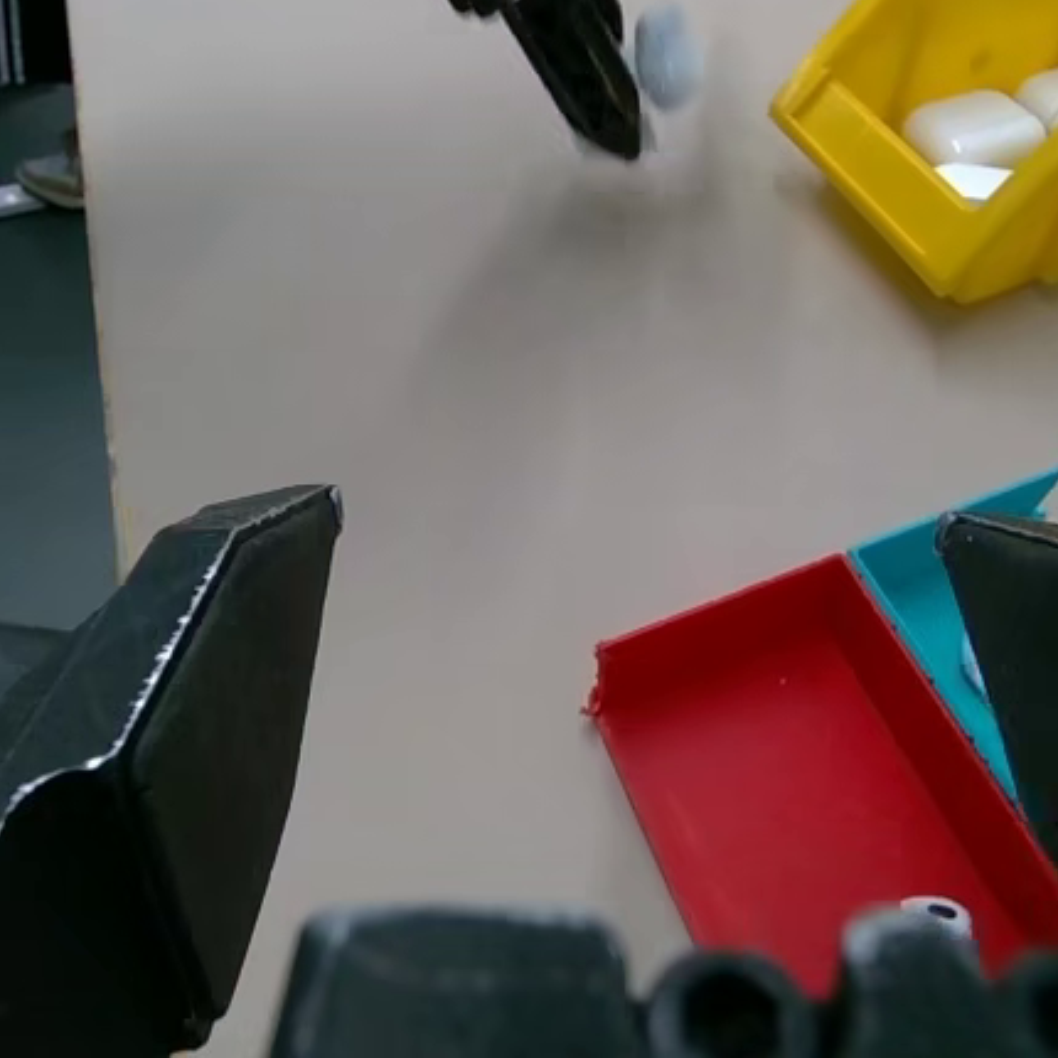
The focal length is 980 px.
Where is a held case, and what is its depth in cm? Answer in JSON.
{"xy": [665, 57], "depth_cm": 35.3}
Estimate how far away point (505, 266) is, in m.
0.362
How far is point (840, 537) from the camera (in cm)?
28.0
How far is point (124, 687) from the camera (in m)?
0.061
